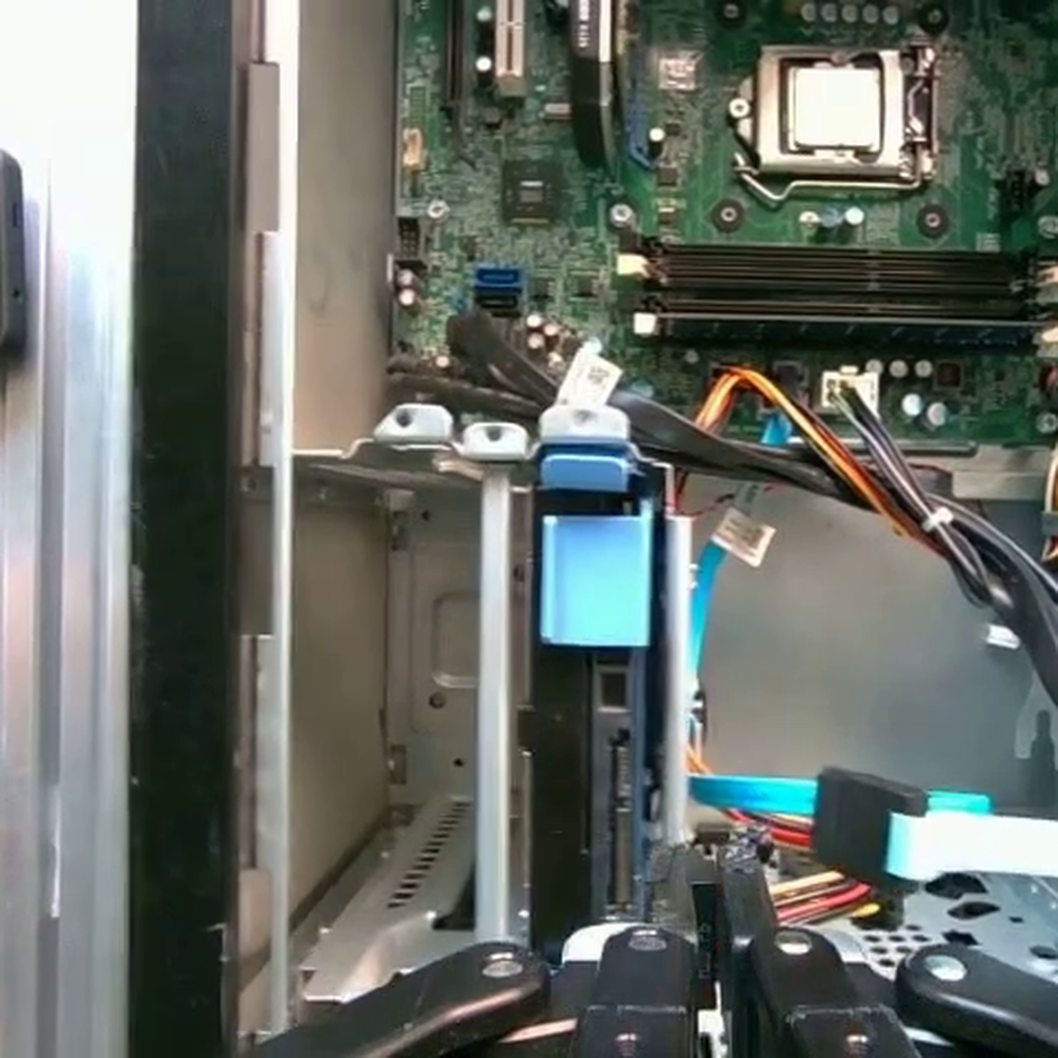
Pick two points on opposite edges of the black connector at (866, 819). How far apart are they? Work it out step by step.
Physical size ≈ 1.4 cm
Edge pixels: (853, 876), (876, 777)
Size in pixels = √((876 - 853)² + (876 - 777)²) = 102 px
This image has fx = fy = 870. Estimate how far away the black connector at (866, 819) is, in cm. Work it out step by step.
Depth = focal length × physical size / size in pixels = 870 × 1.4 / 102 = 11.9 cm
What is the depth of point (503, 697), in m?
0.18
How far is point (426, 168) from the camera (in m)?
0.31
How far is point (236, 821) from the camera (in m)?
0.16
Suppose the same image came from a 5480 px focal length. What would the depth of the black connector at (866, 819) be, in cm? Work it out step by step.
Depth = focal length × physical size / size in pixels = 5480 × 1.4 / 102 = 75.2 cm
